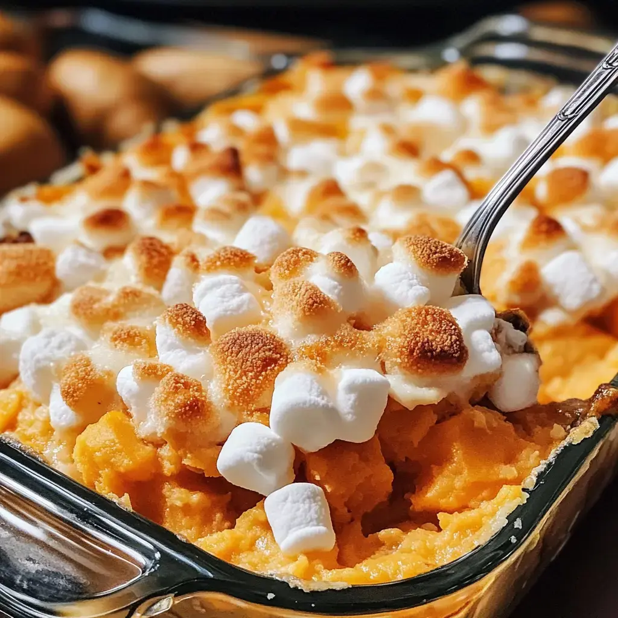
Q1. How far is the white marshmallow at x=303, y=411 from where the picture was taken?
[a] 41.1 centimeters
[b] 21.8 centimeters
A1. [b]

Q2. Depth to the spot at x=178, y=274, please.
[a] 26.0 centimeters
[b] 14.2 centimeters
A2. [a]

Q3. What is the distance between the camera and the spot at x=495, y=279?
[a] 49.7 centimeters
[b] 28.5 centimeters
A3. [b]

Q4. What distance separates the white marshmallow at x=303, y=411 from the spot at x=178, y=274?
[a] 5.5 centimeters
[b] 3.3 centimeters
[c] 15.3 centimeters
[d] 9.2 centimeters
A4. [a]

